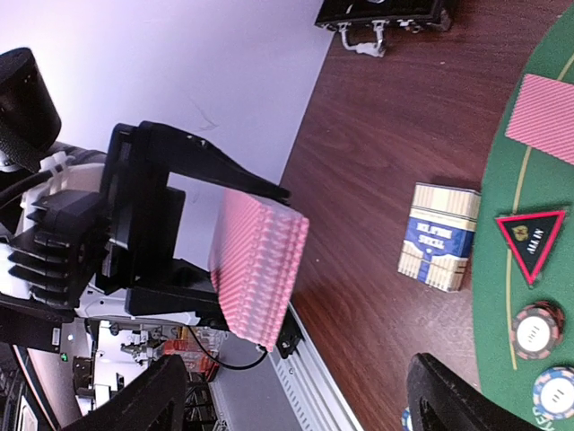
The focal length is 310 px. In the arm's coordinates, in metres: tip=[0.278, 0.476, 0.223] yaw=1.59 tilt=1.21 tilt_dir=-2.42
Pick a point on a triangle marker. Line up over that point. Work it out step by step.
Triangle marker: pixel (531, 233)
Spot straight below the gripper: (512, 327)
Offset right in the image ≈ 0.028 m
Offset up in the image ≈ 0.066 m
Image right, in the arm's axes = (cos(yaw), sin(yaw)) = (cos(1.59), sin(1.59)) = (-0.019, 1.000)
Image up, in the arm's axes = (-sin(yaw), cos(yaw)) = (-1.000, -0.019)
Move = offset right · image right + offset up · image up = 0.028 · (-0.019, 1.000) + 0.066 · (-1.000, -0.019) = (-0.067, 0.027) m
New position = tip + move = (0.278, 0.476) + (-0.067, 0.027) = (0.211, 0.503) m
Length of the move = √((-0.067)² + 0.027²) = 0.072 m
Already lined up (within 0.02 m)? 0.072 ≥ 0.02, so no
